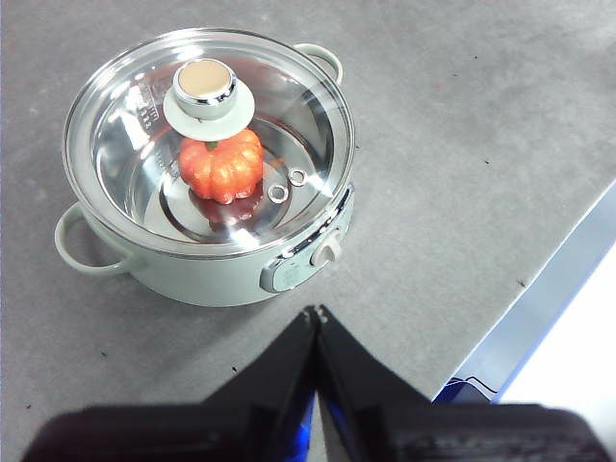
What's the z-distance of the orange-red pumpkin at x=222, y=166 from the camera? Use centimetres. 40.6
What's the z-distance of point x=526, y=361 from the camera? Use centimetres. 55.8
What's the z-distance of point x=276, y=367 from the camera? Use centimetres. 9.2
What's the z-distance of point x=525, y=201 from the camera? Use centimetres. 53.5
